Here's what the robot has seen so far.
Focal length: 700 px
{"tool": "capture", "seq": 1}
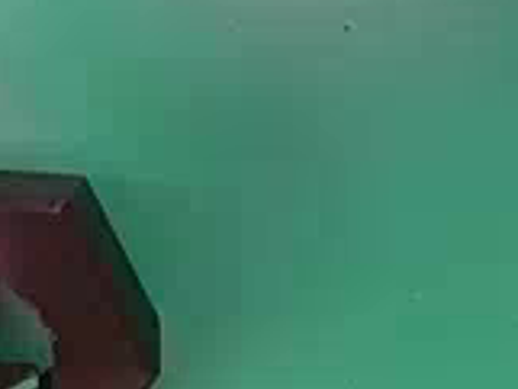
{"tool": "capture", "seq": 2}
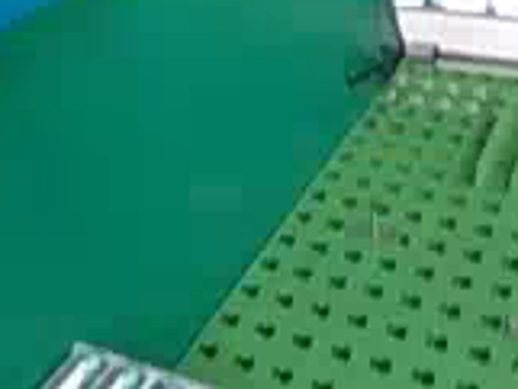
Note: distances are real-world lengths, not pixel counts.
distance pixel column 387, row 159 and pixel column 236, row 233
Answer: 307 millimetres
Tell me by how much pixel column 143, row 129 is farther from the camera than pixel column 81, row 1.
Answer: 102 millimetres
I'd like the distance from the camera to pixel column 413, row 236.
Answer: 936 millimetres
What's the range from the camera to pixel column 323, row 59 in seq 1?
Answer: 225 millimetres
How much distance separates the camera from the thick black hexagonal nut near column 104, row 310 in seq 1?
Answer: 177 millimetres
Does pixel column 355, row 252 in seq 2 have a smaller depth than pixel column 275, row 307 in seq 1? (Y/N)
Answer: N
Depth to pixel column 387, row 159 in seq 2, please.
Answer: 1078 millimetres
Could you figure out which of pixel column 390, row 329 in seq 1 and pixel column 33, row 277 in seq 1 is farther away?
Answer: pixel column 390, row 329 in seq 1
